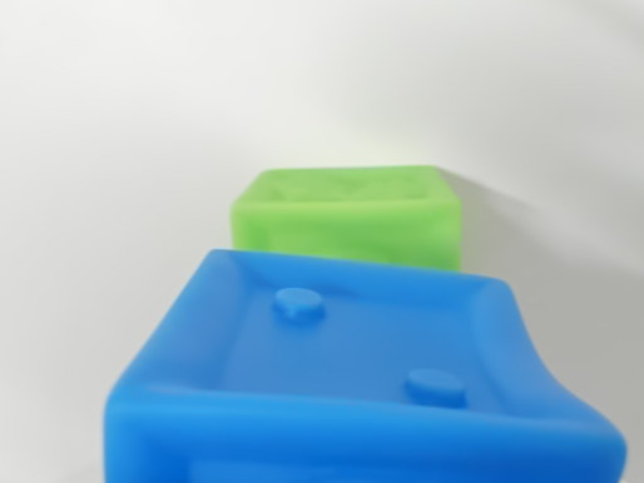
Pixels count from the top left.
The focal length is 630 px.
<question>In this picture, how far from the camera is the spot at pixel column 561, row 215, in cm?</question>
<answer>About 18.9 cm</answer>
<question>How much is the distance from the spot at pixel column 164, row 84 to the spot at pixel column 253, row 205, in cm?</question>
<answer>About 6.8 cm</answer>
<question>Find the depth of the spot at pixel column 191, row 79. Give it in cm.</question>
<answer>About 18.6 cm</answer>
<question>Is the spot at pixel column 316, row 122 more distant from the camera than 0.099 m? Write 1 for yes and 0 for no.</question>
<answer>1</answer>
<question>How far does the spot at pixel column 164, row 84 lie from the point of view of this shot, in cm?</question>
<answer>About 18.7 cm</answer>
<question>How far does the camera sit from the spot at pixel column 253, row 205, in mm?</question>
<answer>About 138 mm</answer>
